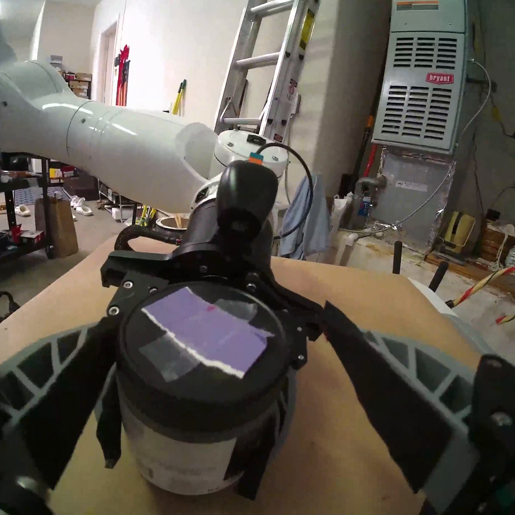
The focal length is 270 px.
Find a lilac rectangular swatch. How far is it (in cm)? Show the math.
Pixel: (222, 340)
Edge pixels: (153, 302), (256, 359)
Size in the image = sqrt((256 - 153)**2 + (359 - 302)**2) = 118 px
Real size ~ 4.9 cm
Distance from the camera = focal length * real size / size in the image = 270 * 4.9 / 118 = 11.2 cm
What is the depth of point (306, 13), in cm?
106.1
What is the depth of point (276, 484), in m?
0.128
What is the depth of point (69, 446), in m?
0.061
